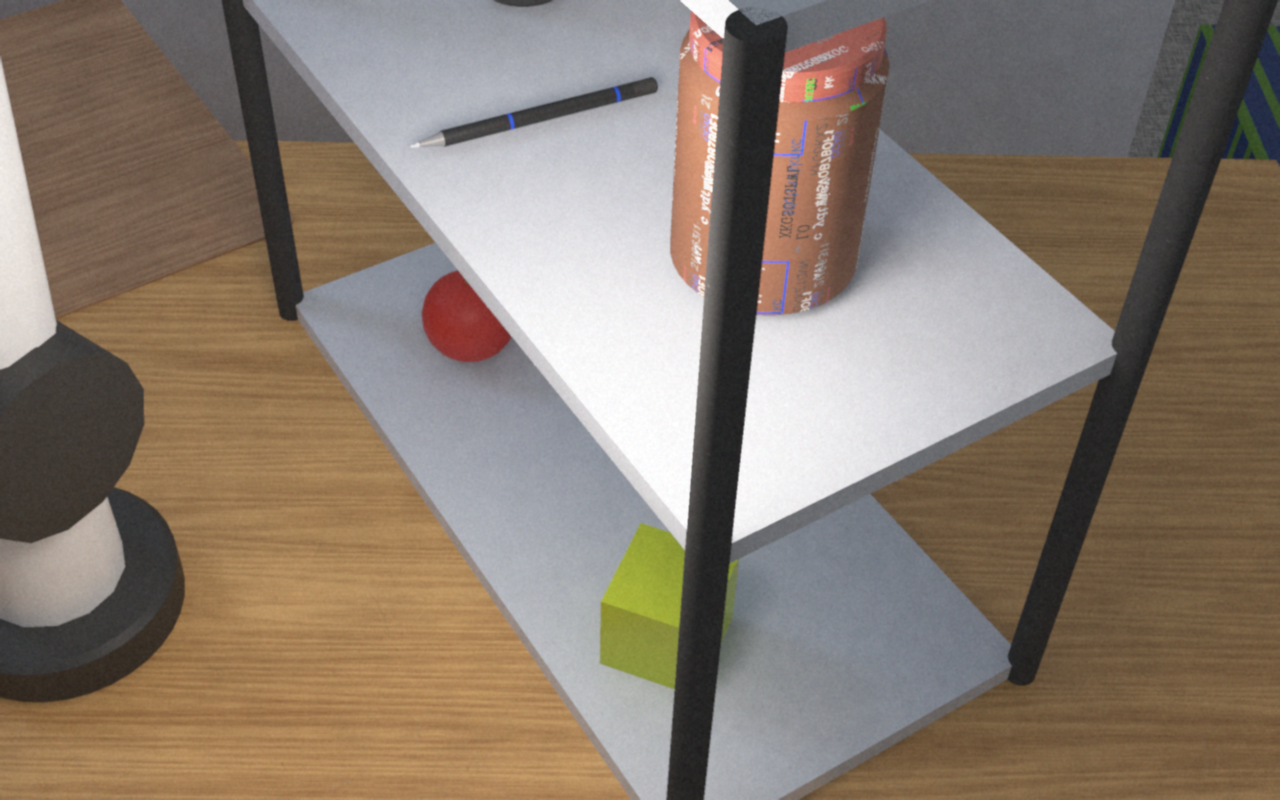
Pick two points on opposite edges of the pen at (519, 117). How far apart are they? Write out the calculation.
Real size ~ 13.6 cm
Edges: (410, 146), (657, 83)
Size in pixels = sqrt((657 - 410)**2 + (146 - 83)**2) = 255 px
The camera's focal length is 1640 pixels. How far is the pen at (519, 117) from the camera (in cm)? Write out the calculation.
Depth = focal length * real size / size in pixels = 1640 * 13.6 / 255 = 87.5 cm
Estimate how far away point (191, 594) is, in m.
0.965
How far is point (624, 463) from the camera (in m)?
0.701
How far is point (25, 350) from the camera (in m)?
0.780
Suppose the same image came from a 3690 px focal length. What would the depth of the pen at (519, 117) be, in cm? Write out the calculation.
Depth = focal length * real size / size in pixels = 3690 * 13.6 / 255 = 196.8 cm
